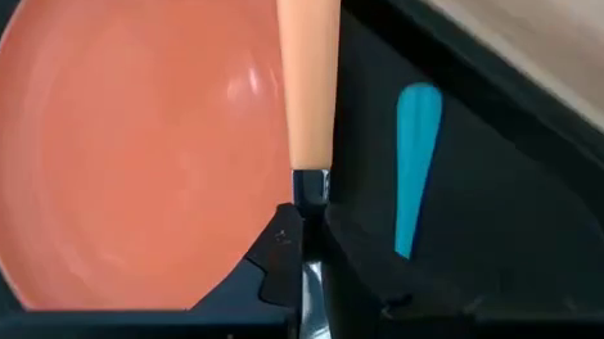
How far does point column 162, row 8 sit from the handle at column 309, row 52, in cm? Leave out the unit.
20.9
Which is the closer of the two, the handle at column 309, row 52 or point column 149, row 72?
handle at column 309, row 52
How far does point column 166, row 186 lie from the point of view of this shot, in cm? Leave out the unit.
25.1
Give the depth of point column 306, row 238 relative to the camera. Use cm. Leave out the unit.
9.3
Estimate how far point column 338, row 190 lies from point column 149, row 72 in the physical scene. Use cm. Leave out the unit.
14.4
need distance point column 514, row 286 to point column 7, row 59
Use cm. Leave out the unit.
33.0
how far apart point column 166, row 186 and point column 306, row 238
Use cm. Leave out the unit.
17.9
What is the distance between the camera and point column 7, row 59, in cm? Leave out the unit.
26.8
